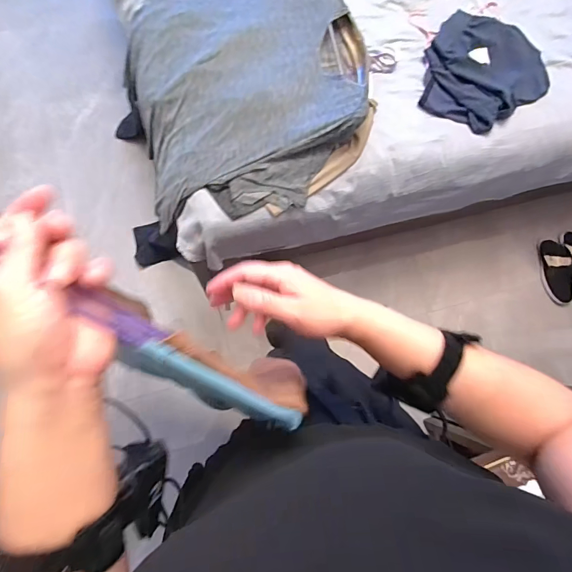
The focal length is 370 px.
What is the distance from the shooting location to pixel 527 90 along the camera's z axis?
0.963m

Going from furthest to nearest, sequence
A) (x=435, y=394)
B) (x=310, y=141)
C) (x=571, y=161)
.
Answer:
(x=571, y=161), (x=310, y=141), (x=435, y=394)

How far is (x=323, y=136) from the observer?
2.689ft

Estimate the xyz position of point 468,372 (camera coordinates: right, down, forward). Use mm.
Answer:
(162, 76, 329)

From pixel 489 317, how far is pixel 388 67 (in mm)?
1068

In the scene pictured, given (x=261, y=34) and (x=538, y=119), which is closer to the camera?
(x=261, y=34)

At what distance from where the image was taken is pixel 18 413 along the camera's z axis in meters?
0.209

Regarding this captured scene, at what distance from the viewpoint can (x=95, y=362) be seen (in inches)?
9.53

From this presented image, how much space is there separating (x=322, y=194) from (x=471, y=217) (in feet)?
2.743

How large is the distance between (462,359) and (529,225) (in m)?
1.457

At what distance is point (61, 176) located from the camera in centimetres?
133.5

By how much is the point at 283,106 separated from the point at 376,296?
0.941 metres

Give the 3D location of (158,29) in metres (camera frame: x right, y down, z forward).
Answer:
(-0.310, -0.625, 0.894)

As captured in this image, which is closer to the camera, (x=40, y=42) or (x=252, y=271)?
(x=252, y=271)

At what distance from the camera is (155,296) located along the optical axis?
1.330 m

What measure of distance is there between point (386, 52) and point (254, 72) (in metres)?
0.364

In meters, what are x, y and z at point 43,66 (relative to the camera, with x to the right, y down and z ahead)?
(-0.954, -0.867, 1.446)

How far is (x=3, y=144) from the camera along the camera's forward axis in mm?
1326

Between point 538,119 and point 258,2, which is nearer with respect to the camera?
point 258,2

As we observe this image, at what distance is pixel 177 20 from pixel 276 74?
0.277m

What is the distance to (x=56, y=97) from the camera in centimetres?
140.5

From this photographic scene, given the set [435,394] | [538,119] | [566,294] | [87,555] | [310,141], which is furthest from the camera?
[566,294]

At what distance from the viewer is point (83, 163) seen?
1.349 m
